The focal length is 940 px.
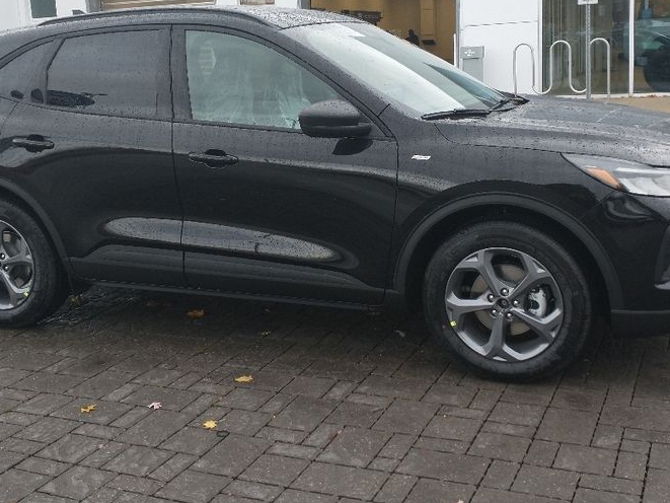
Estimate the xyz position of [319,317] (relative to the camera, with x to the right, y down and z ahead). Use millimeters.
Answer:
(-88, 387, 5568)

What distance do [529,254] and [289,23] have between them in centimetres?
178

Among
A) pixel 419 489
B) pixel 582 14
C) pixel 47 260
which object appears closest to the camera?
pixel 419 489

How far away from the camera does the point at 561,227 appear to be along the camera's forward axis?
168 inches

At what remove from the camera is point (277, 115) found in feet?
15.5

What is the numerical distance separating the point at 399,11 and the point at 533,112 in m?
31.1

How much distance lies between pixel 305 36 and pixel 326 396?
1.83 metres

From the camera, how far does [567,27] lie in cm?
1904

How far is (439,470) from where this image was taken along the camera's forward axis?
3635mm

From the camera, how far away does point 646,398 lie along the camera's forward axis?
4191 millimetres

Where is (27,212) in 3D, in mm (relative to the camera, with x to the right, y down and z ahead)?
(-1745, -224, 5406)

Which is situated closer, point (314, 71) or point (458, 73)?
point (314, 71)

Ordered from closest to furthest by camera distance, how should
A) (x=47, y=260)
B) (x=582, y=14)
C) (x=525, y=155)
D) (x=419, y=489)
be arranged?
(x=419, y=489) < (x=525, y=155) < (x=47, y=260) < (x=582, y=14)

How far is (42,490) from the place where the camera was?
3.64m

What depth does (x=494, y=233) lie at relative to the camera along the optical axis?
14.0ft

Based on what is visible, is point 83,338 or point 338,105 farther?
point 83,338

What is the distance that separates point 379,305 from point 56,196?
1.94m

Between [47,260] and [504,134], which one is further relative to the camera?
[47,260]

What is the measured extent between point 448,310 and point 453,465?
95 centimetres

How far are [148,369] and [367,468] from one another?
1600 millimetres

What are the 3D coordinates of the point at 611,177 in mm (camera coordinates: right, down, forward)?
(1210, -321, 4096)

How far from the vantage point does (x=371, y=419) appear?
4.12 meters

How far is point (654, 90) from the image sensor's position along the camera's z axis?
1845cm
